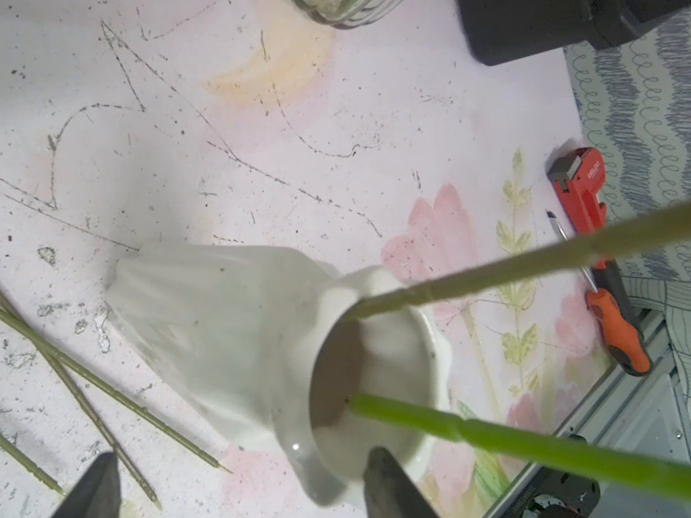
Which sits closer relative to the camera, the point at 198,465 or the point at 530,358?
the point at 198,465

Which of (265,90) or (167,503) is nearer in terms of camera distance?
(167,503)

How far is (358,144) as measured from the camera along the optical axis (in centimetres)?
34.1

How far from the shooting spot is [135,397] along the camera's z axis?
24.3cm

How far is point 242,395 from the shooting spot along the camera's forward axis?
0.373 ft

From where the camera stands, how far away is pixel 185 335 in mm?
129

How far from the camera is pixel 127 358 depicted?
0.24 meters

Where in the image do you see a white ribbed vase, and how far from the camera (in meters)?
[222, 344], 0.118 meters

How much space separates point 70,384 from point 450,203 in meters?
0.31

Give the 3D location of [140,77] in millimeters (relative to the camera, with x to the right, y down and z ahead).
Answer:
(-117, -98, 235)

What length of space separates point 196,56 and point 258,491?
260 mm

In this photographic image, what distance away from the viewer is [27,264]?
0.20 meters

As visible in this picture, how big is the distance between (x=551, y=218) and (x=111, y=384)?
1.407ft

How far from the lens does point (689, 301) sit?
0.63 meters

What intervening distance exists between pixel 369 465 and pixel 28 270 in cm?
19.8

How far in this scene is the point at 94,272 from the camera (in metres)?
0.23

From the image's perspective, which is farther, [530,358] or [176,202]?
[530,358]

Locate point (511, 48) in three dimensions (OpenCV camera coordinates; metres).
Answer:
(0.127, -0.159, 0.392)
